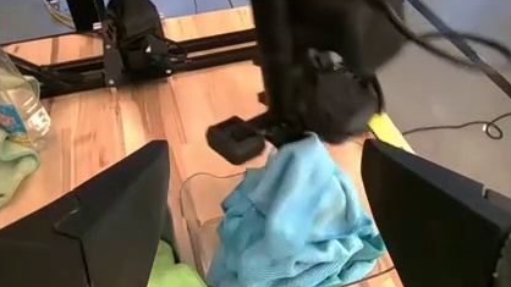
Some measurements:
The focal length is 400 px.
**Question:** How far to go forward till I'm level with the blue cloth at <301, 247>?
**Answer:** Roughly 248mm

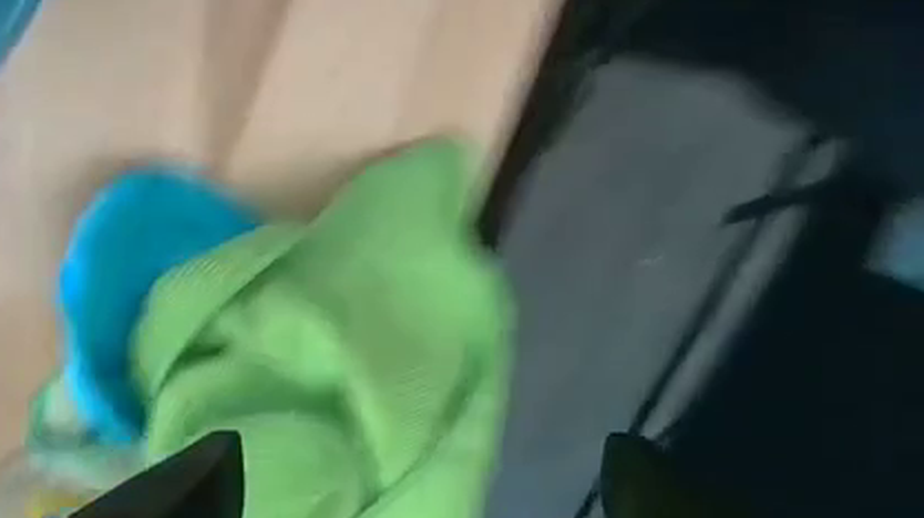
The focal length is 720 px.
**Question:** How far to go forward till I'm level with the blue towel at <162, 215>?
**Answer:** Roughly 160mm

